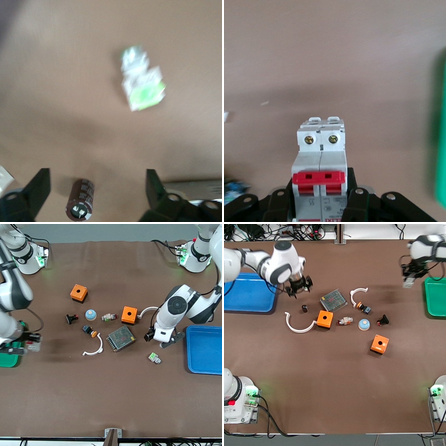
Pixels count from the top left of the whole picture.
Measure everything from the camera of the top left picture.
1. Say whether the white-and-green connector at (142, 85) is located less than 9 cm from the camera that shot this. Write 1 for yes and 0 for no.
0
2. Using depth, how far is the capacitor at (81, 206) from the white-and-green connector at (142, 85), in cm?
About 14.7 cm.
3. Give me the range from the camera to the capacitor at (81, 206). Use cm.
19.4 cm.
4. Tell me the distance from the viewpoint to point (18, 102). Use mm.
215 mm, roughly.
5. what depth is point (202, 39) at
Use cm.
The camera is 20.9 cm from point (202, 39).
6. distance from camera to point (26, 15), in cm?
I'd estimate 19.8 cm.
